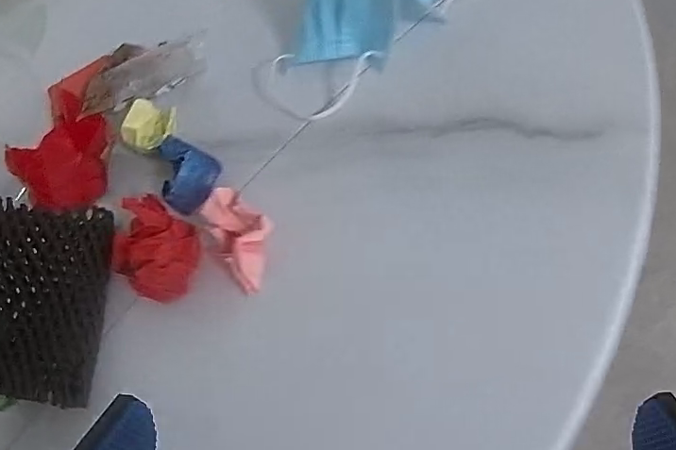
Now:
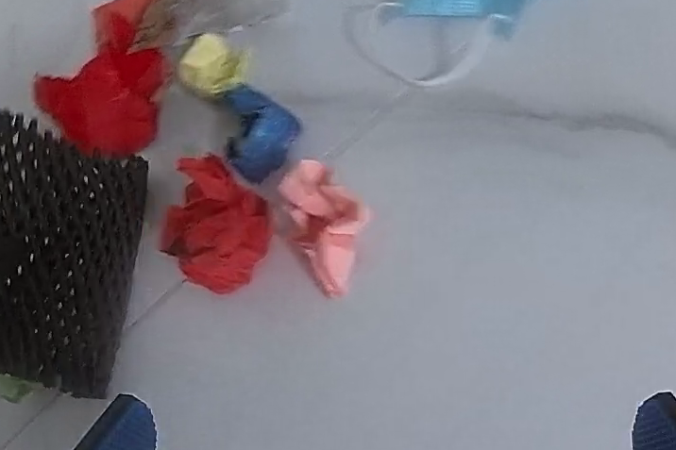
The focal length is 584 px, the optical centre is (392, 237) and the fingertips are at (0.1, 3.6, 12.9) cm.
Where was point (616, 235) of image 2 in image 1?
[478, 216]
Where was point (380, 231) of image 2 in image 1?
[285, 239]
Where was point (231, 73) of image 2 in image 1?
[162, 130]
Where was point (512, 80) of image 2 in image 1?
[386, 103]
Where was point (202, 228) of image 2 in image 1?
[142, 246]
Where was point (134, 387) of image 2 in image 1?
[120, 389]
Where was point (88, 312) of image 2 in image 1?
[70, 340]
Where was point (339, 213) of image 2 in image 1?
[249, 226]
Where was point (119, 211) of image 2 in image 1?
[88, 256]
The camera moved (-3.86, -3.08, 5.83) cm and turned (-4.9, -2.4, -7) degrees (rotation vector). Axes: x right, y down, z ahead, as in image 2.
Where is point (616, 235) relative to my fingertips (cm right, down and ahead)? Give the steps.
In image 1: (478, 216)
Lens distortion: too large to triangulate
Depth by eye ≈ 24.5 cm
Right of the camera ≈ 9.9 cm
Down from the camera ≈ -0.1 cm
Offset = (right, down, depth) - fingertips = (9.9, -0.1, 24.5) - (0.1, 3.6, 12.9) = (9.8, -3.7, 11.6) cm
Is that point where the fingertips would close? no
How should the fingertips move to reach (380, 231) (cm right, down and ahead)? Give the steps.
In image 1: (285, 239)
Lens distortion: small
Corrected for the turn = (285, 239) rotated by (4.9, 2.4, 7) degrees = (313, 178)
Disparity in x = 313 - 380 = -67 px
Pixels from centre = 313 - 392 = -79 px
Depth = (focal length × move right - pixels from centre × move ahead) / disparity = (584 × (-3.86) - (-79) × 5.83) / (-67) = (-2254.24 - (-460.57)) / (-67) = -1793.67 / (-67) = 26.8 cm
Right of the camera = (x - centre x) × depth / focal length = (380 - 392) × 26.8 / 584 = -0.6 cm
Down from the camera = (y - centre y) × depth / focal length = (231 - 237) × 26.8 / 584 = -0.3 cm
Offset = (right, down, depth) - fingertips = (-0.6, -0.3, 26.8) - (0.1, 3.6, 12.9) = (-0.7, -3.9, 13.9) cm
Is that point where the fingertips would close? no
